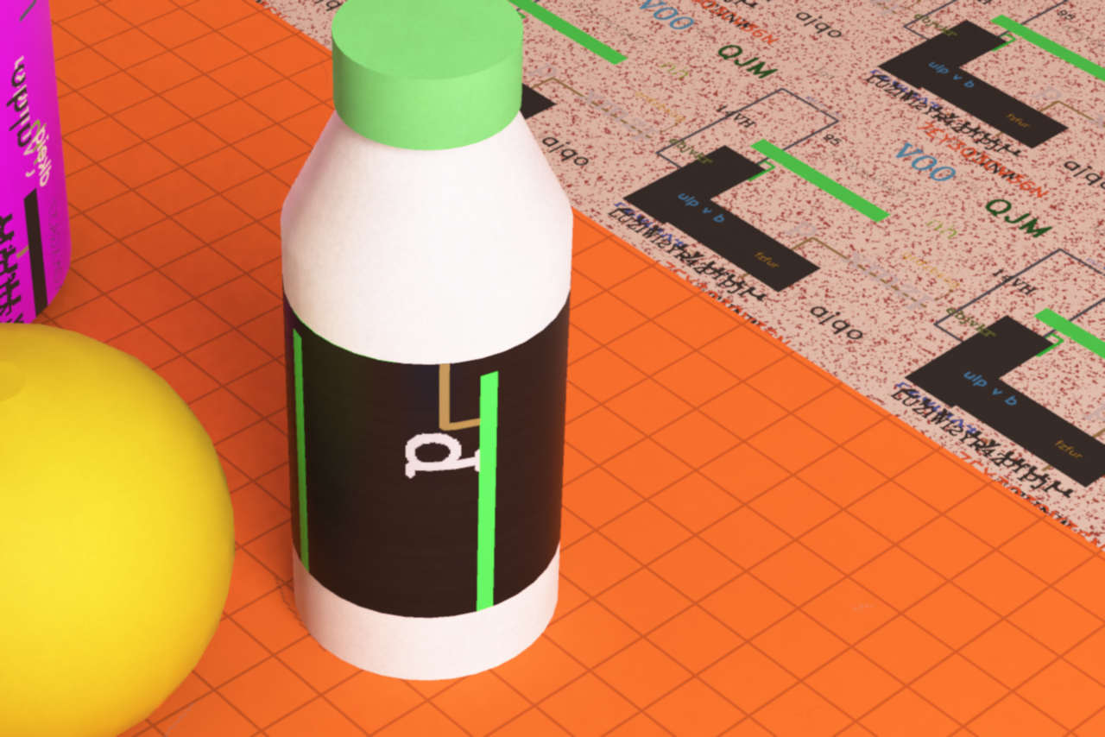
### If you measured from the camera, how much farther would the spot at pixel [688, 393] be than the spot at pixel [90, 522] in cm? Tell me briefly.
Something like 12.2 cm.

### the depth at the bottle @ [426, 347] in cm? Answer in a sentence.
The depth is 46.4 cm.

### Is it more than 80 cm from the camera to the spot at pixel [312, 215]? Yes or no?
no

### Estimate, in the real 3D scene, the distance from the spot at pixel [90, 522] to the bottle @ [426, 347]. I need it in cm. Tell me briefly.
Just about 6.0 cm.

